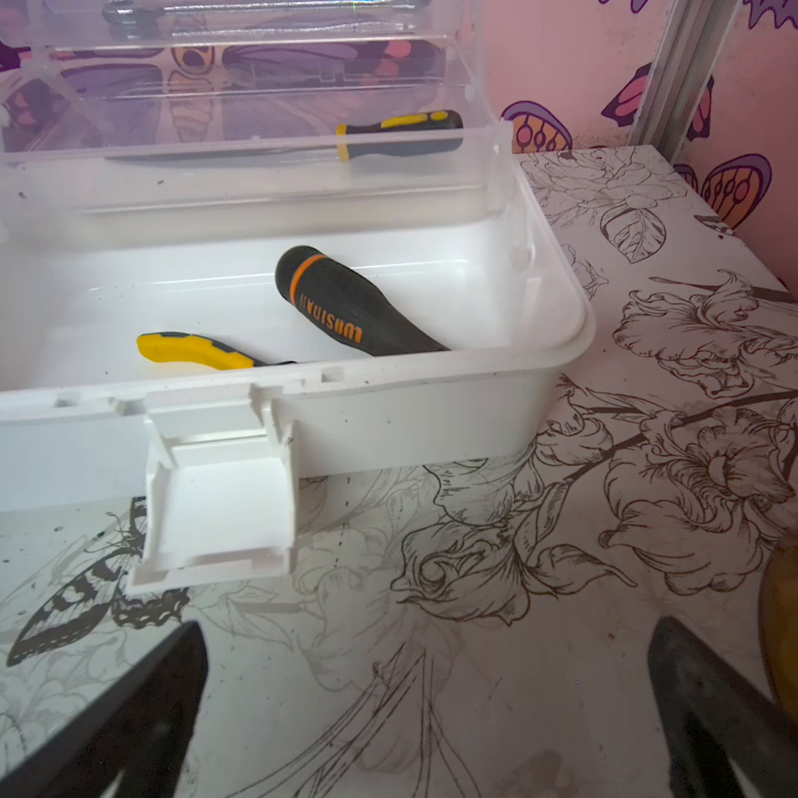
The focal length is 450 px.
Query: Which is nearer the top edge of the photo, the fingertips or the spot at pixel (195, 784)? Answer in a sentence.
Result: The fingertips are closer to the top edge than the spot at pixel (195, 784).
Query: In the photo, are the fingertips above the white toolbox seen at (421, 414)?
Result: No.
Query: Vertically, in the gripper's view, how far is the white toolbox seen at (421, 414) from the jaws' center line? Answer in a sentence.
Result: Measured in the wrist cam image, the white toolbox seen at (421, 414)'s vertical distance from the end effector's aim line is 0.7 centimeters up.
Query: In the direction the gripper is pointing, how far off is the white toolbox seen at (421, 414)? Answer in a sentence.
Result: Depth-wise, along the approach, the white toolbox seen at (421, 414) lies in front of the fingers by 8.1 centimeters.
